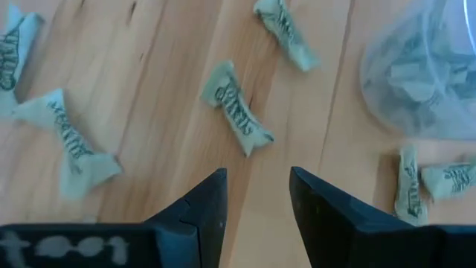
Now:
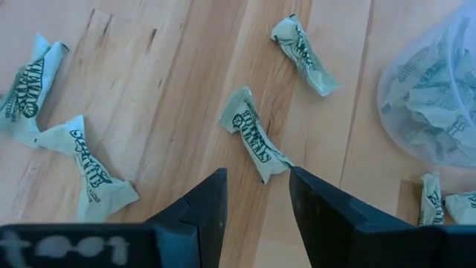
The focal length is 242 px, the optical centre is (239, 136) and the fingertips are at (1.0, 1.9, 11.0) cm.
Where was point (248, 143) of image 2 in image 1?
[231, 116]
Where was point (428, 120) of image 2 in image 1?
[408, 95]
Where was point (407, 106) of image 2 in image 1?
[388, 82]
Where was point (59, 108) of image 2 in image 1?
[37, 80]
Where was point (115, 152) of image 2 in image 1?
[97, 126]
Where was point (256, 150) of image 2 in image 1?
[238, 123]
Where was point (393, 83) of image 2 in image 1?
[375, 58]
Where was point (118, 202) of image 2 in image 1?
[101, 174]
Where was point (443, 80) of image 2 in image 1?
[421, 54]
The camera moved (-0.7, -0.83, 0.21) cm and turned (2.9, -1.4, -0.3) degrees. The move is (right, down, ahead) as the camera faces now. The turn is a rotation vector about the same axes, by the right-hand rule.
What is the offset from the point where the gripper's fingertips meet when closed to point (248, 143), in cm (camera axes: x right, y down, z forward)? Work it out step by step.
Match in image 1: (231, 116)
Lens distortion: small
Corrected for the turn = (231, 116) rotated by (-2.9, 1.4, 0.3) degrees = (237, 128)
Disparity in y = 128 - 143 = -15 px
Pixels from centre = 128 - 136 = -8 px
Depth = (focal length * move down - pixels from centre * move ahead) / disparity = (242 * (-0.83) - (-8) * 0.21) / (-15) = (-200.86 - (-1.68)) / (-15) = -199.18 / (-15) = 13.3 cm
Right of the camera = (x - centre x) * depth / focal length = (248 - 239) * 13.3 / 242 = 0.5 cm
Down from the camera = (y - centre y) * depth / focal length = (143 - 136) * 13.3 / 242 = 0.4 cm
Offset = (right, down, depth) - fingertips = (0.5, 0.4, 13.3) - (1.0, 1.9, 11.0) = (-0.5, -1.5, 2.3) cm
Between the fingers? no
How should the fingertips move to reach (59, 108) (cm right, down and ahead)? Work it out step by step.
Match in image 1: (37, 80)
Lens distortion: small
Corrected for the turn = (37, 80) rotated by (-2.9, 1.4, 0.3) degrees = (49, 93)
Disparity in y = 93 - 108 = -15 px
Pixels from centre = 93 - 136 = -43 px
Depth = (focal length * move down - pixels from centre * move ahead) / disparity = (242 * (-0.83) - (-43) * 0.21) / (-15) = (-200.86 - (-9.03)) / (-15) = -191.83 / (-15) = 12.8 cm
Right of the camera = (x - centre x) * depth / focal length = (59 - 239) * 12.8 / 242 = -9.5 cm
Down from the camera = (y - centre y) * depth / focal length = (108 - 136) * 12.8 / 242 = -1.5 cm
Offset = (right, down, depth) - fingertips = (-9.5, -1.5, 12.8) - (1.0, 1.9, 11.0) = (-10.5, -3.4, 1.8) cm
Between the fingers? no
